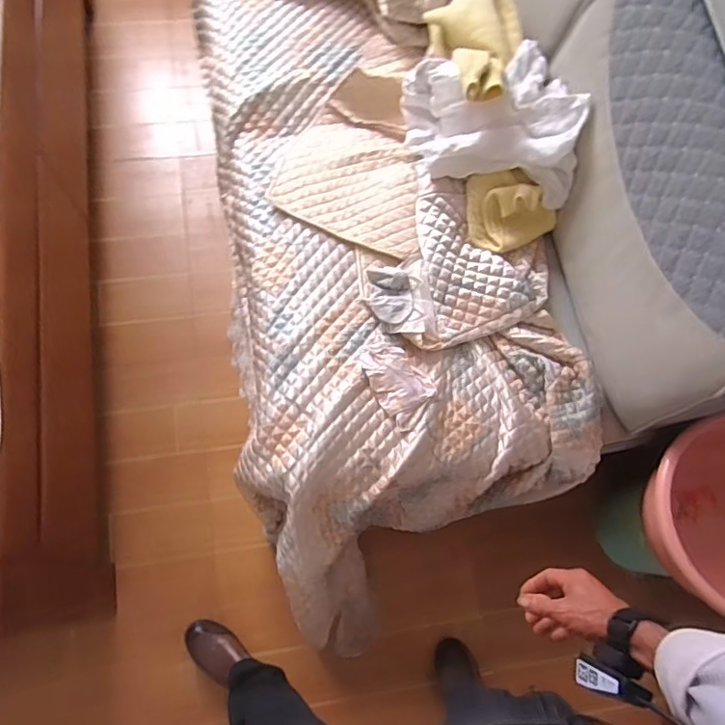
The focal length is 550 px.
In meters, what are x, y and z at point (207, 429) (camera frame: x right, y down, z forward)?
(-0.377, 0.169, 1.314)

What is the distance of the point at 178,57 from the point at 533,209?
1152 mm

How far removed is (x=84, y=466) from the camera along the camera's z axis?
1109 millimetres

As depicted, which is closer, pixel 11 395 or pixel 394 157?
pixel 11 395

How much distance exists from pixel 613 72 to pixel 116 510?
1273 mm

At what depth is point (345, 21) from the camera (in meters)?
1.257

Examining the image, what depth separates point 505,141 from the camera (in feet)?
3.465

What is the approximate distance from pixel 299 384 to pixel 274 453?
132mm

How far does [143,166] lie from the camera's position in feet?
4.920

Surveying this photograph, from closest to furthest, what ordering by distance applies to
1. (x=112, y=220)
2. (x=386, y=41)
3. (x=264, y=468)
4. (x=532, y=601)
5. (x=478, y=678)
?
(x=532, y=601) → (x=264, y=468) → (x=478, y=678) → (x=386, y=41) → (x=112, y=220)

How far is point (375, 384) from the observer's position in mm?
976

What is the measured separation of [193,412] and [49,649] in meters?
0.579

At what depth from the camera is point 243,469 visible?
1.017 meters

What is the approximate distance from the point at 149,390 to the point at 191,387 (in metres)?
0.097

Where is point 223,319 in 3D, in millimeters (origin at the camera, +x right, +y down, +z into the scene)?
(-361, -102, 1430)

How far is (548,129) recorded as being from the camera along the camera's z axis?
40.28 inches

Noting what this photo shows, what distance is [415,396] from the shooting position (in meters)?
0.964

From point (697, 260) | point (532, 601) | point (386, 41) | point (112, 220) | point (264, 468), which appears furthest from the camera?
point (112, 220)

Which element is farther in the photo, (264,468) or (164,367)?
(164,367)

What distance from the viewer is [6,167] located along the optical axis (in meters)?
0.986

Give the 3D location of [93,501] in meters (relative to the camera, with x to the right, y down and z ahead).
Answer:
(-0.568, 0.299, 1.121)

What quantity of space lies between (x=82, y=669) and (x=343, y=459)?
73.6cm

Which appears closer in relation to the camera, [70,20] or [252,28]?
[252,28]
